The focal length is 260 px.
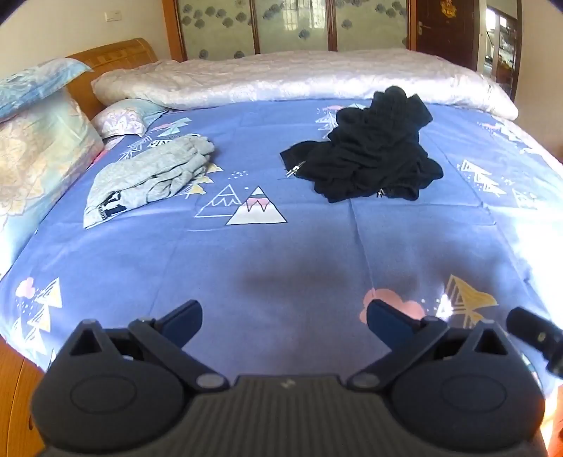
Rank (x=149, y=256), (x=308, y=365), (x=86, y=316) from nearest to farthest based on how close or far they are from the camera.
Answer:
(x=308, y=365), (x=86, y=316), (x=149, y=256)

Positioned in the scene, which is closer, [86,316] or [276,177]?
[86,316]

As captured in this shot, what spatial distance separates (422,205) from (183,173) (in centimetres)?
41.8

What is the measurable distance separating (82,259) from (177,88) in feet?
2.83

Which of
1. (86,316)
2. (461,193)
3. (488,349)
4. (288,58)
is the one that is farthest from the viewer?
(288,58)

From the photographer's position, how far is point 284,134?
0.60m

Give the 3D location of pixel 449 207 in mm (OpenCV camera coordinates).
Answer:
(263, -54, 366)

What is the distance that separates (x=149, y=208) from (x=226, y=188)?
14.9 cm

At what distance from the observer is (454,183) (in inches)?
16.39

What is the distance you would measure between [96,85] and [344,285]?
1373 mm

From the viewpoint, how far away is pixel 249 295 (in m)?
0.28

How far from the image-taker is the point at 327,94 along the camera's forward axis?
0.79 m

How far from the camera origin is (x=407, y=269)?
0.947 feet

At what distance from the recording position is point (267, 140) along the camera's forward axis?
57.5cm

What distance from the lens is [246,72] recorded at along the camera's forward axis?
1003 millimetres

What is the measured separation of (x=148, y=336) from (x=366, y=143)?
1.220ft

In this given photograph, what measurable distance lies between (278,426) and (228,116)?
832mm

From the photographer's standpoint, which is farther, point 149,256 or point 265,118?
point 265,118

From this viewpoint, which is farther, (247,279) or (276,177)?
(276,177)

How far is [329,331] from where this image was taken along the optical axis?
0.24 m

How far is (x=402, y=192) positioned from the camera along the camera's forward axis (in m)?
0.39

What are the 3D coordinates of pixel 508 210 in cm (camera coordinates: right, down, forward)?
(40.5, -5.6, 35.2)

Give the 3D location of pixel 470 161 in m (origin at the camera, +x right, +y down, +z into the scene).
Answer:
(0.422, -0.184, 0.478)
